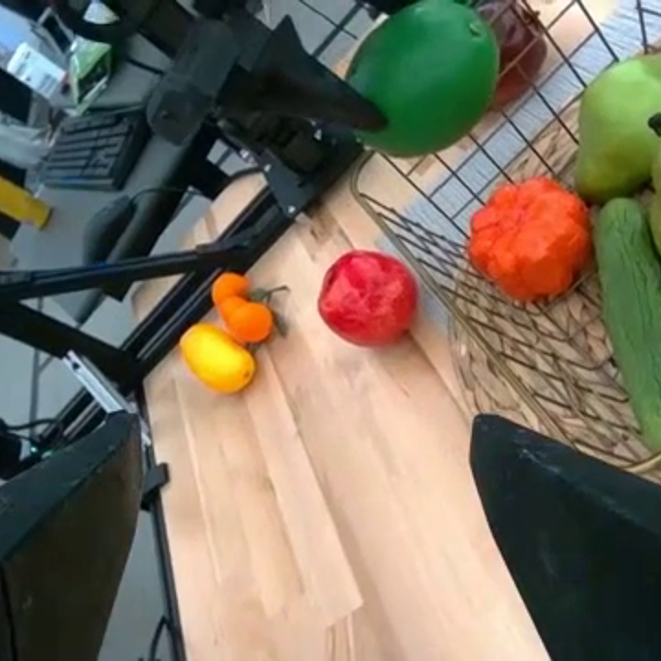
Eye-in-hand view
the orange fruit approach depth from the gripper tips: 28.0 centimeters
approach-axis distance from the gripper tips to the cucumber: 20.4 centimeters
lateral correction for the cucumber: Right
